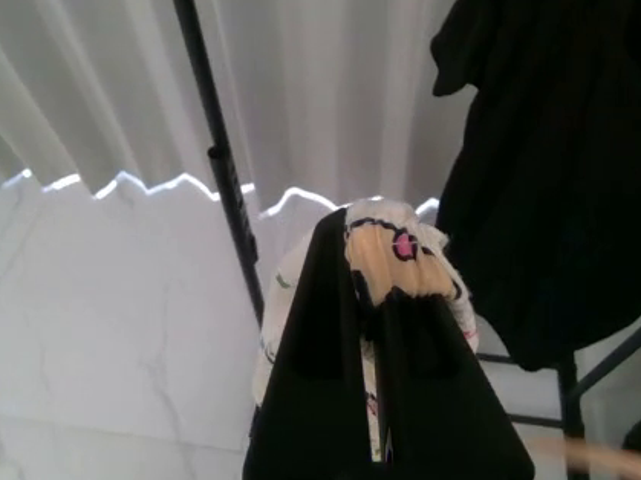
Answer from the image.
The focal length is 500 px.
1. The spot at column 638, row 170 — depth?
[A] 1.00 m
[B] 0.52 m
[C] 0.14 m
[D] 0.27 m
B
2. The spot at column 181, row 107 — depth?
[A] 0.72 m
[B] 1.44 m
[C] 2.88 m
B
3. The spot at column 112, row 220 — depth?
[A] 2.14 m
[B] 3.08 m
[C] 1.49 m
[D] 1.03 m
C
4. The spot at column 87, row 404 — depth?
[A] 2.00 m
[B] 1.19 m
B
5. The spot at column 340, row 57 — depth?
[A] 0.33 m
[B] 0.64 m
[C] 1.26 m
[D] 0.17 m
C
6. The spot at column 537, row 291 — depth?
[A] 0.75 m
[B] 0.43 m
[C] 1.30 m
A
